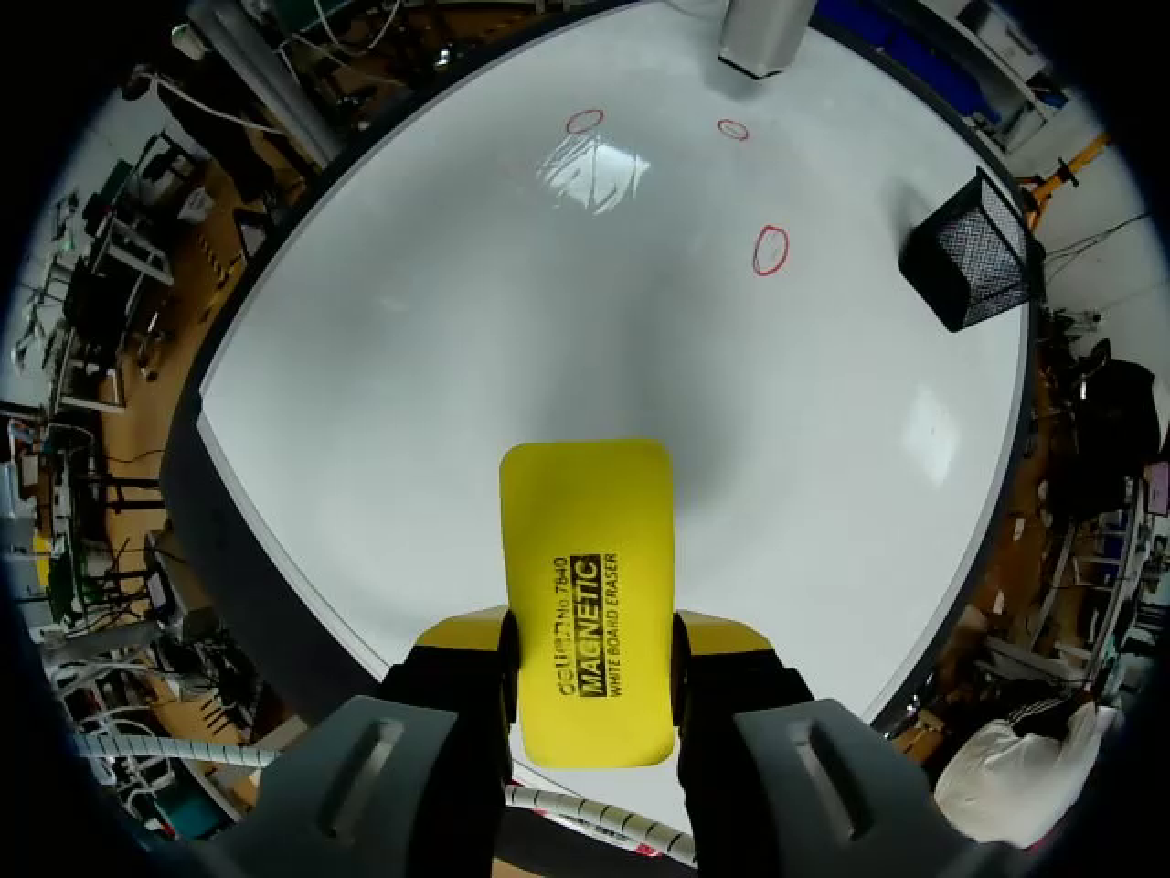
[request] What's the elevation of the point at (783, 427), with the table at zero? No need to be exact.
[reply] roughly 0cm
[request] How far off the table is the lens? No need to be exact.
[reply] roughly 19cm
